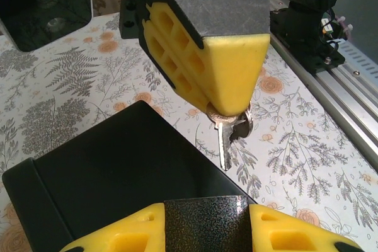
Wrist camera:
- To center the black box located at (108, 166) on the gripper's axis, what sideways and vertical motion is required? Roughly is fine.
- 5 centimetres to the left; 0 centimetres up
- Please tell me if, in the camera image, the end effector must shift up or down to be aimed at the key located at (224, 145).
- up
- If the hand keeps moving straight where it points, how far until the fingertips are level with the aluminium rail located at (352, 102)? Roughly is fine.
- 29 centimetres
